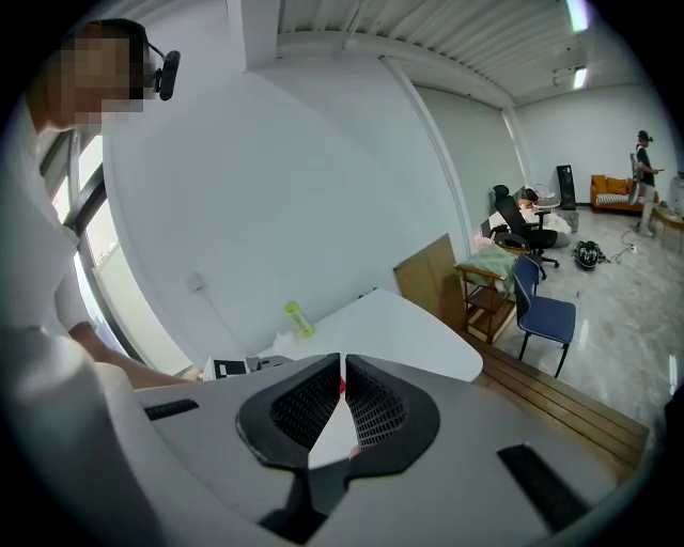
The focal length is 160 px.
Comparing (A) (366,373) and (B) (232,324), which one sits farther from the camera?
(B) (232,324)

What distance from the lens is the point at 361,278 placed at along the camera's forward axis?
3.238 feet

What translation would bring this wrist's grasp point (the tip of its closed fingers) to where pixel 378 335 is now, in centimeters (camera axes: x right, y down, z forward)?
(12.9, 16.7, 43.6)

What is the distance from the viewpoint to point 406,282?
1.09 meters

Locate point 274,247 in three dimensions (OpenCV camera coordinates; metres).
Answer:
(-0.361, -0.136, 0.791)

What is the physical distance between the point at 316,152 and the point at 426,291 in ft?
3.90

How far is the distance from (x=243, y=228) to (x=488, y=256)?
158.5cm

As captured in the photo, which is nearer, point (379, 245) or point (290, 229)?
point (290, 229)

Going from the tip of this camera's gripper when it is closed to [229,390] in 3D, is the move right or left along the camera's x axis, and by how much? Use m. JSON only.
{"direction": "left", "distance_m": 0.044}

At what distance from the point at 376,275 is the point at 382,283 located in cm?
7.4

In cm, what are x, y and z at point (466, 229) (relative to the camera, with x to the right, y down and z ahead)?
(110.7, -40.3, 123.6)

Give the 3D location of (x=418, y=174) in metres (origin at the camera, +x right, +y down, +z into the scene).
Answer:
(0.537, -0.717, 1.005)

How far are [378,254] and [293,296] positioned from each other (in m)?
0.57

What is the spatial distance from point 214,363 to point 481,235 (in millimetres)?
2657

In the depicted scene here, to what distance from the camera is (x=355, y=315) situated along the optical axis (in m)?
0.73

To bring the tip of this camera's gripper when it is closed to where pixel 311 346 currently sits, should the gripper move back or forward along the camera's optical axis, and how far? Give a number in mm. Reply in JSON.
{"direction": "forward", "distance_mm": 537}

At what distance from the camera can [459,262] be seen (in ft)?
4.22

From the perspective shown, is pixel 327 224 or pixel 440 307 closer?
pixel 327 224

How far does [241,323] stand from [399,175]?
52.54 inches

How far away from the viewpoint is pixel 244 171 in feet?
2.19

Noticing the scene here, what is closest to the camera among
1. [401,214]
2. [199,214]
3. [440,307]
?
[199,214]

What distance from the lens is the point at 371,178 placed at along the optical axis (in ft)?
2.95

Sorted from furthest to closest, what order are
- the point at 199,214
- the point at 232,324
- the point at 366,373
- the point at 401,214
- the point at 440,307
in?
the point at 440,307, the point at 401,214, the point at 232,324, the point at 199,214, the point at 366,373

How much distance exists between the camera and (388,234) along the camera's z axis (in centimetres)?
100.0

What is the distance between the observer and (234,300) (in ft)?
2.51

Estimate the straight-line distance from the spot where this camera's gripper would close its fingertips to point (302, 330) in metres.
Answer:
0.65

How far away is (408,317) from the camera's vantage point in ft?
1.81
